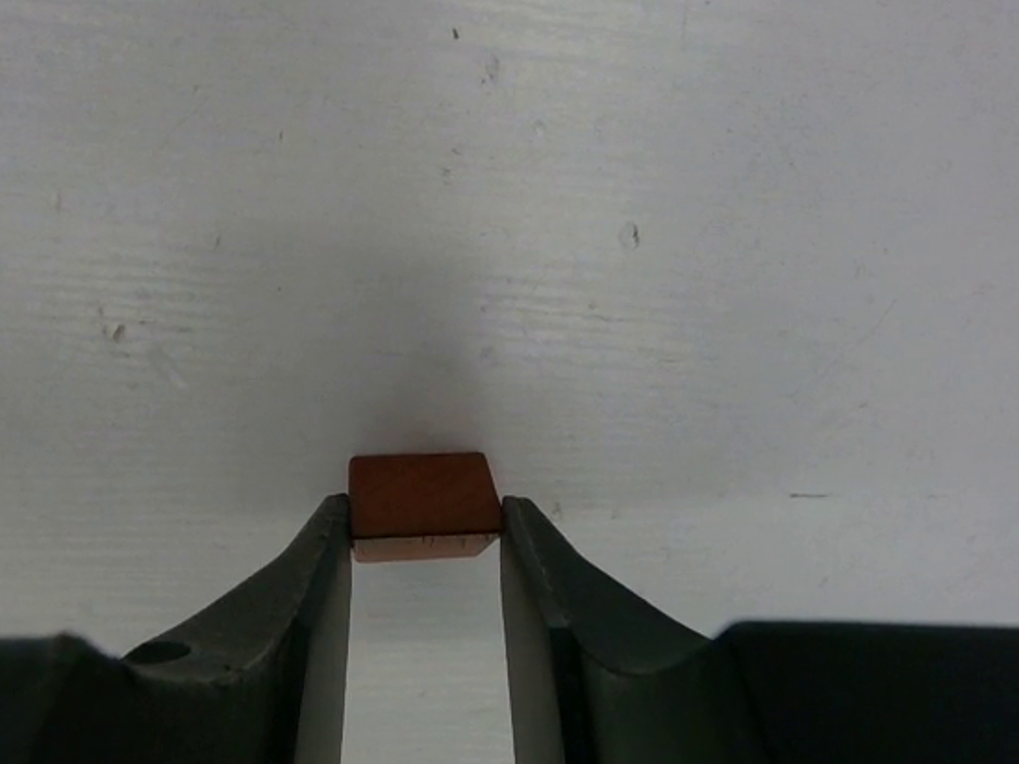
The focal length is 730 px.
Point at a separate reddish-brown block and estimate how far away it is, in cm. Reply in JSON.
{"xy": [419, 505], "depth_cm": 14.2}
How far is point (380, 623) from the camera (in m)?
0.176
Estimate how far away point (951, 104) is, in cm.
13.2
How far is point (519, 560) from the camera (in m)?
0.106
